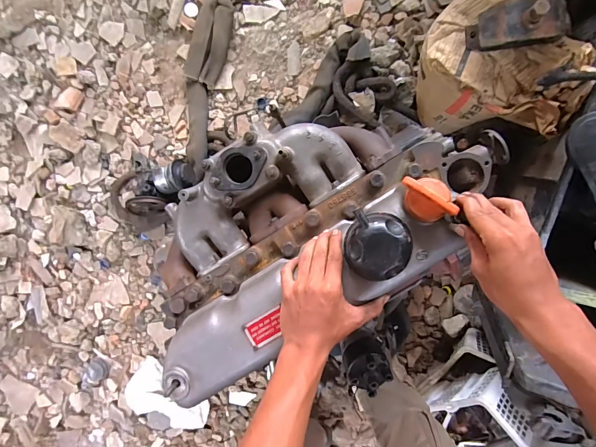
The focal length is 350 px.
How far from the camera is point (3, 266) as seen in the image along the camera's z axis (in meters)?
1.193

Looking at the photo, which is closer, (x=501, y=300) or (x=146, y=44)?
(x=501, y=300)

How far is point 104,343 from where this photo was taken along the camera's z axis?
3.927 feet

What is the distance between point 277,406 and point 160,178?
789 mm

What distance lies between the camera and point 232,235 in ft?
1.853

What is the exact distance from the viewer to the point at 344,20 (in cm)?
96.2

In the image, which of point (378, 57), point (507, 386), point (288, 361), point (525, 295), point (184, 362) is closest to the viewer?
point (525, 295)

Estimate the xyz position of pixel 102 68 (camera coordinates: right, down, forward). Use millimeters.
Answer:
(-566, -446, 1071)

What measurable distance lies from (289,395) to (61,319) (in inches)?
45.01

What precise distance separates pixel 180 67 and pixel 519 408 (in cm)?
121.9

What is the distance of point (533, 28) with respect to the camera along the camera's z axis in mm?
654

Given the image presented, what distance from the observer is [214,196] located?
543 mm

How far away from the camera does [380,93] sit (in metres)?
0.959

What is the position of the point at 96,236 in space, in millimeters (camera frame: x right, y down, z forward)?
(-640, 43, 1155)

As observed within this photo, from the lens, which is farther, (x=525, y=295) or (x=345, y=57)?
(x=345, y=57)

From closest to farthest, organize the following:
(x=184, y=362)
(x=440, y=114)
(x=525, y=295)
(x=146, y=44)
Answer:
(x=525, y=295) → (x=184, y=362) → (x=440, y=114) → (x=146, y=44)

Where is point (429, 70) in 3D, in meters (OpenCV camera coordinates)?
(0.293, -0.339, 0.775)

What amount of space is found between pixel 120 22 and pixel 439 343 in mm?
1313

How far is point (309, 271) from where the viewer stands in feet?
1.436

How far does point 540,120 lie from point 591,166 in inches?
6.80

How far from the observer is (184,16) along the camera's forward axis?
1.009 metres

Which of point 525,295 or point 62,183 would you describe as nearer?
point 525,295

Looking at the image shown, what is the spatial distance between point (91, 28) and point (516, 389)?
1.411 meters
